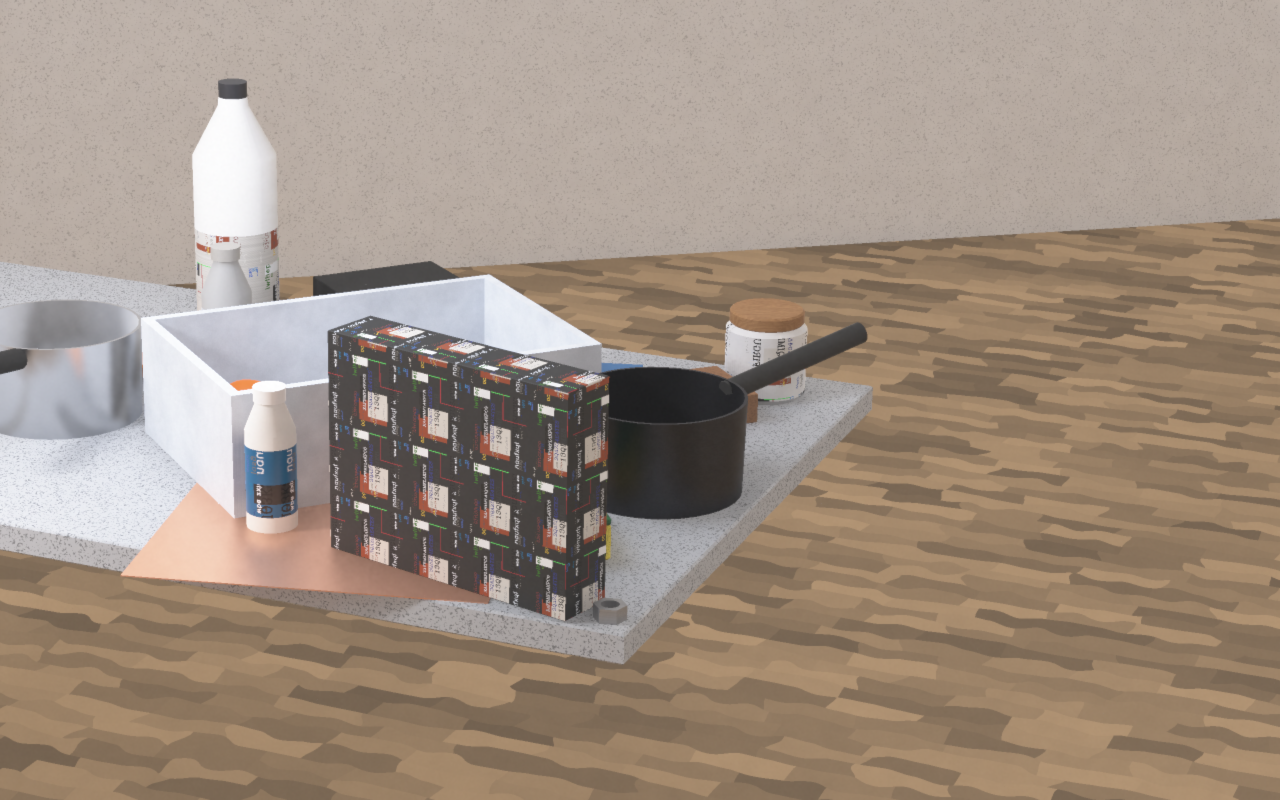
<question>Is it the case that the box at (469, 464) lies farther from the camera than the surface at (396, 630)?</question>
<answer>No.</answer>
<question>Is it the case that the surface at (886, 664) lies farther from the camera than the bottle at (270, 462)?</question>
<answer>Yes.</answer>
<question>Measure the jar at (765, 341) to the box at (469, 464), straight line. Use meters. Just the number.</question>
<answer>0.58</answer>
<question>checking depth order, the surface at (1265, 76) or the jar at (765, 341) nearer the camera?</question>
<answer>jar at (765, 341)</answer>
<question>For this image, determine the depth of the surface at (372, 454). Use meters. Just the number.</question>
<answer>2.42</answer>
<question>What's the z-distance of the pot at (69, 376) from the camera in meters? Just the number.</question>
<answer>2.72</answer>
